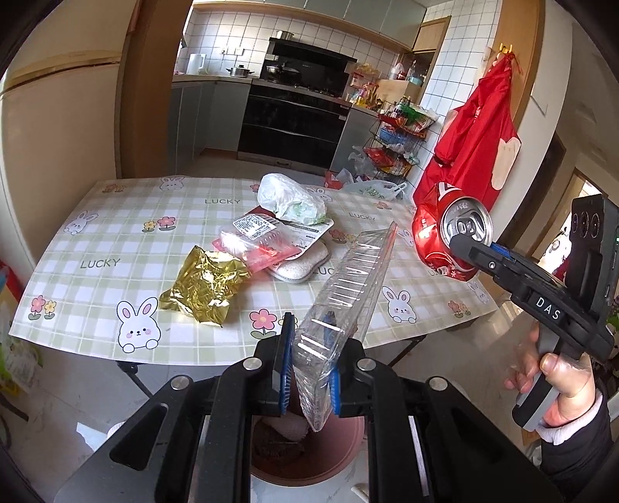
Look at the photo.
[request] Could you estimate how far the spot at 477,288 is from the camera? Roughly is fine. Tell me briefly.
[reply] 613 mm from the camera.
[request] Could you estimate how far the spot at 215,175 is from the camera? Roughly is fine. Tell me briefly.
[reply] 1714 mm from the camera.
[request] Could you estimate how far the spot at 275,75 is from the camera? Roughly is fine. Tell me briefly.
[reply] 1693 mm from the camera.
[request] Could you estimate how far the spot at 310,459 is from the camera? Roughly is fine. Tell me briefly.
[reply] 412 mm from the camera.
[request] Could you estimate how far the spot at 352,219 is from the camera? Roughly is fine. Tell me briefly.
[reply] 679 mm from the camera.
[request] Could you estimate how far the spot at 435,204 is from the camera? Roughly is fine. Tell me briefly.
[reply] 191 mm from the camera.
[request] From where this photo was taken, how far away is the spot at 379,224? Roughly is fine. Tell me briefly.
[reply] I'd say 710 mm.
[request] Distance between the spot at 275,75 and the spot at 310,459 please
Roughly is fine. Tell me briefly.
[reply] Just about 2507 mm.
